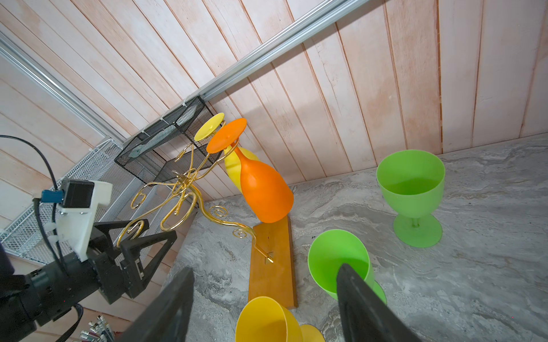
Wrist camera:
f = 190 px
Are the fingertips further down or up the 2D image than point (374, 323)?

Up

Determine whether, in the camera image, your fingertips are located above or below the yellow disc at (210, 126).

Below

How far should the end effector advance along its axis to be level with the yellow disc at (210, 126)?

0.318 m

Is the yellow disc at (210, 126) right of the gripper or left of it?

Left

